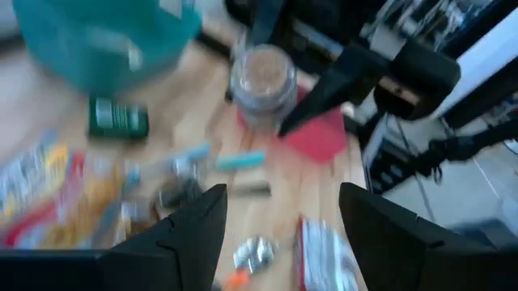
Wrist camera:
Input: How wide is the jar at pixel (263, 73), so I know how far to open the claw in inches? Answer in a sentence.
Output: It measures about 1.5in.
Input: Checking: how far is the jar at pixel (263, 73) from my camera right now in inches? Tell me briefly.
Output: 5.7in from the camera.
